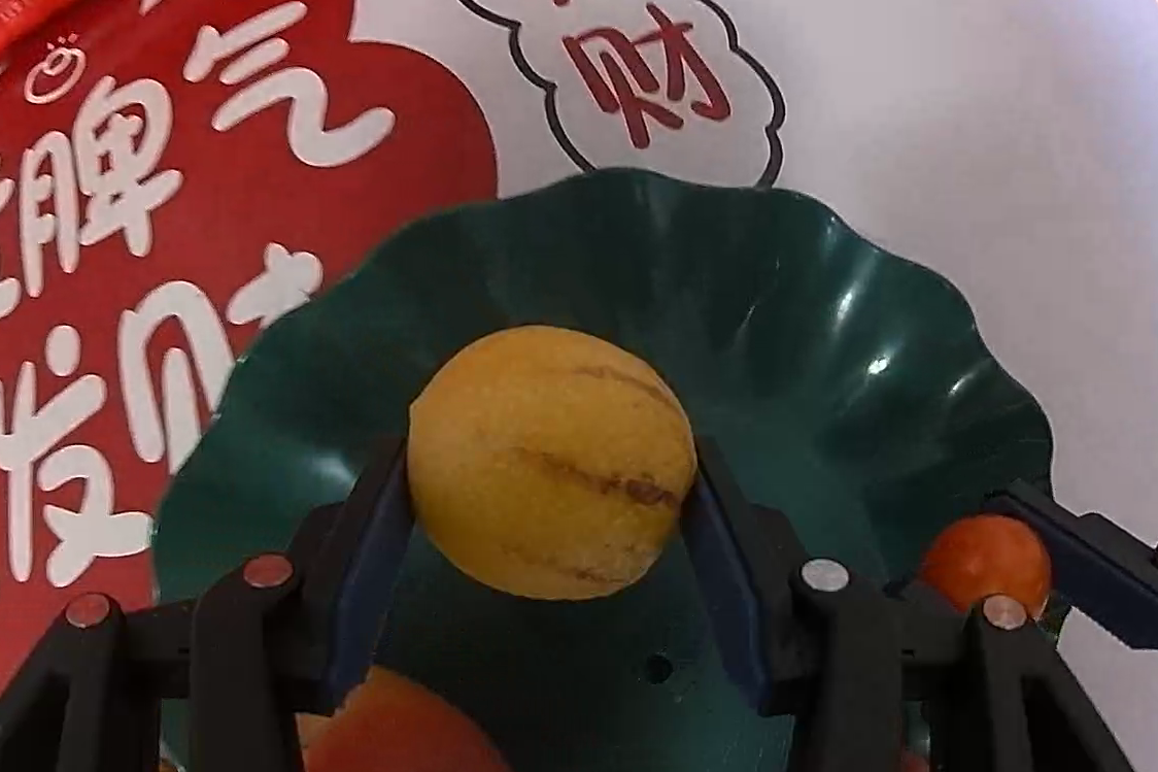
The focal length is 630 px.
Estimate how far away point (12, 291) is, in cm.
16.5
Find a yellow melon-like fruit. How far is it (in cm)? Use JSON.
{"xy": [549, 447], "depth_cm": 9.2}
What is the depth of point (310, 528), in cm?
8.6
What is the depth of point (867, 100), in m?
0.189
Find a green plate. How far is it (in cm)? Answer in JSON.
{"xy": [858, 405], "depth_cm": 14.1}
